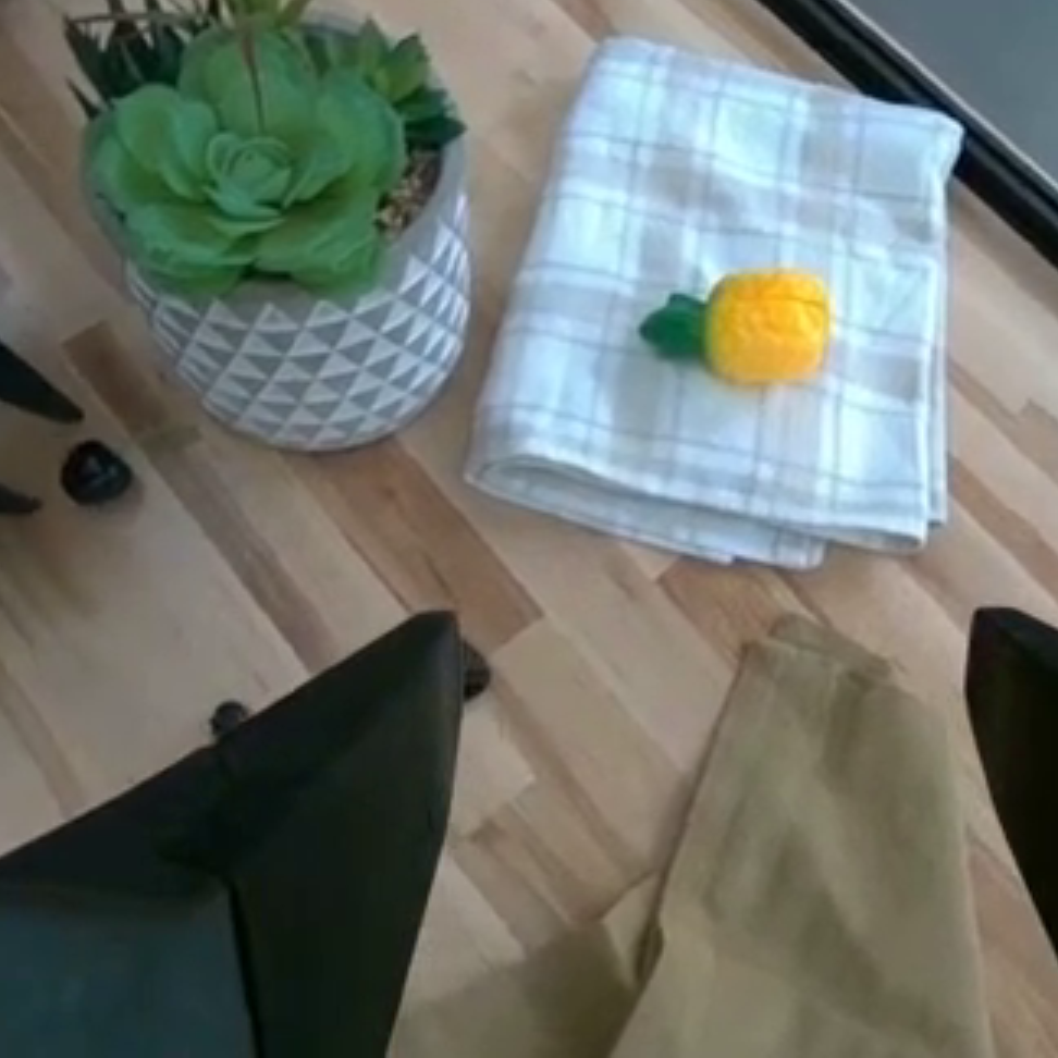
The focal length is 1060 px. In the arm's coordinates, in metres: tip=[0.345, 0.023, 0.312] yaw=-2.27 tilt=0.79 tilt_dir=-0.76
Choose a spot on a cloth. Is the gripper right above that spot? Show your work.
Cloth: at (733, 171)
Spot straight below the gripper: (602, 869)
Gap right in the image ≈ 0.059 m
Gap up in the image ≈ 0.319 m
Image right, in the arm's axes = (cos(yaw), sin(yaw)) = (cos(-2.27), sin(-2.27)) = (-0.644, -0.765)
Image up, in the arm's axes = (-sin(yaw), cos(yaw)) = (0.765, -0.644)
Move = gap right × image right + gap up × image up = 0.059 × (-0.644, -0.765) + 0.319 × (0.765, -0.644) = (0.206, -0.251) m
Target = tip + move = (0.345, 0.023) + (0.206, -0.251) = (0.551, -0.228) m
Length of the move = √(0.206² + (-0.251)²) = 0.325 m
Lined up (within 0.02 m)? 0.325 ≥ 0.02, so no
